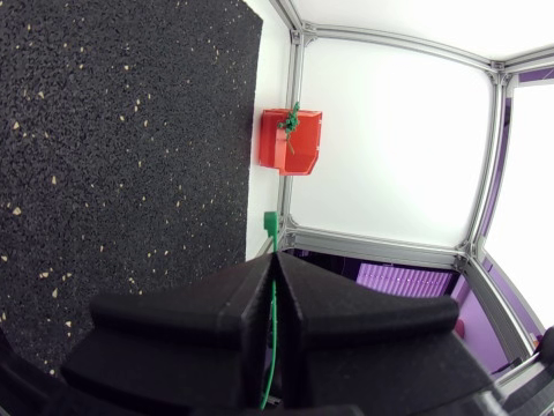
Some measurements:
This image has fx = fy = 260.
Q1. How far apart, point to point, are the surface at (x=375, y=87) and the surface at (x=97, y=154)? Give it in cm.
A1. 82.3 cm

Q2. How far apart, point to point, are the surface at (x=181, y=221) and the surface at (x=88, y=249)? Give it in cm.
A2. 14.7 cm

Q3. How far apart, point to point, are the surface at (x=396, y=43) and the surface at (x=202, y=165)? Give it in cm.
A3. 74.5 cm

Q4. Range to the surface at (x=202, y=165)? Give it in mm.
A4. 335 mm

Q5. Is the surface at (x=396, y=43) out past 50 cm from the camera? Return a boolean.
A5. true

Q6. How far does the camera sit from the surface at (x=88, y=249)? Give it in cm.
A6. 16.8 cm

